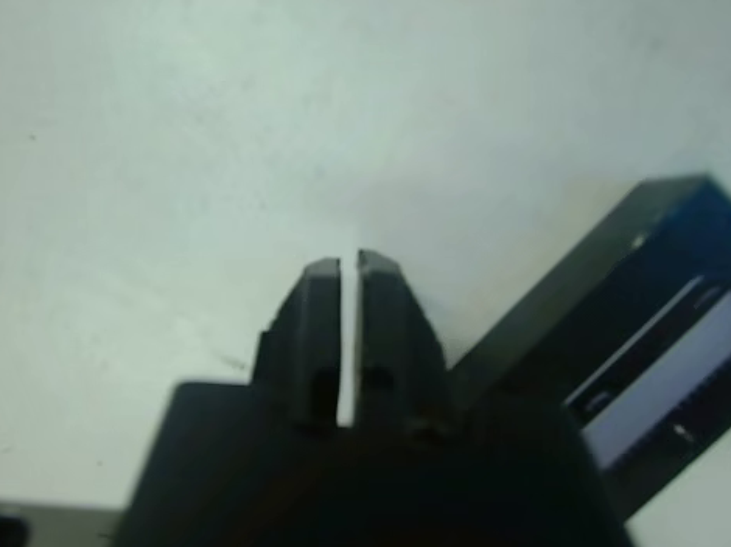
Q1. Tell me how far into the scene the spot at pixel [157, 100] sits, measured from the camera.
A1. Approx. 13.2 cm

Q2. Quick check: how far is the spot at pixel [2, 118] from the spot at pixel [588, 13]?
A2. Approx. 16.8 cm

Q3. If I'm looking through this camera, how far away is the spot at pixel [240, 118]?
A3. Approx. 13.3 cm

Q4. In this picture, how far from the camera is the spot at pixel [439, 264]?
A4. Approx. 13.8 cm

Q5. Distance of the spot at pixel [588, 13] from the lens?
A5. Approx. 13.2 cm

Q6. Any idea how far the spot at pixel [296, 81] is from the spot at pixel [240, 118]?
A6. Approx. 1.9 cm

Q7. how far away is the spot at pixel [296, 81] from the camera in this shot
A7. Approx. 13.2 cm

